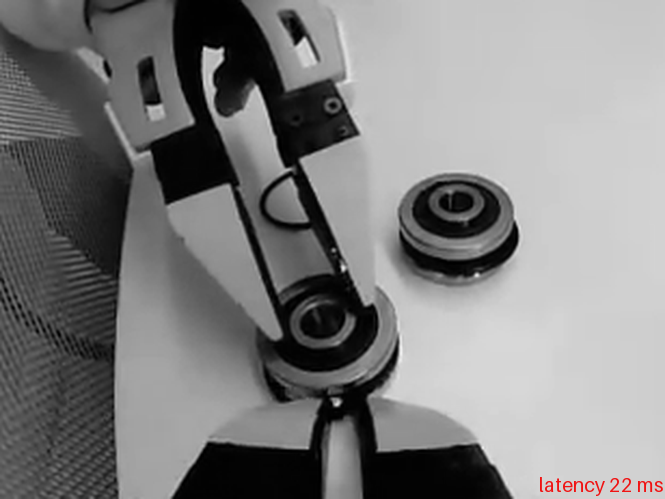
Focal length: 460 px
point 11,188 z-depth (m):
0.194
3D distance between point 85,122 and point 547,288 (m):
0.293
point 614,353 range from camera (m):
0.124
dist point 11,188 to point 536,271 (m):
0.246
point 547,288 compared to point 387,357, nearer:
point 387,357
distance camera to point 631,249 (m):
0.150
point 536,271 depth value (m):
0.155
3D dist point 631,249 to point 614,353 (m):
0.049
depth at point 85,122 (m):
0.274
